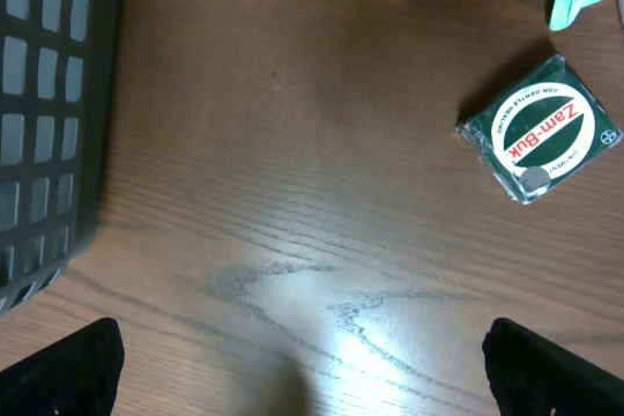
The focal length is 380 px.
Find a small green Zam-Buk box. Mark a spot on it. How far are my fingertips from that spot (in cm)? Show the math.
Where the fingertips would meet: at (296, 341), depth ~ 9.5 cm
Small green Zam-Buk box: at (544, 128), depth ~ 21.5 cm
Forward = object depth - fingertip depth = 21.5 - 9.5 = 12.0 cm
Right of the fingertips ~ 14.3 cm
Down from the fingertips ~ -8.0 cm
Distance = sqrt(forward**2 + right**2 + down**2) = sqrt(12.0**2 + 14.3**2 + (-8.0)**2) = 20.3 cm
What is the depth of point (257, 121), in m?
0.268
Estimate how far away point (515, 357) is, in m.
0.082
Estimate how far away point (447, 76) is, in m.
0.241
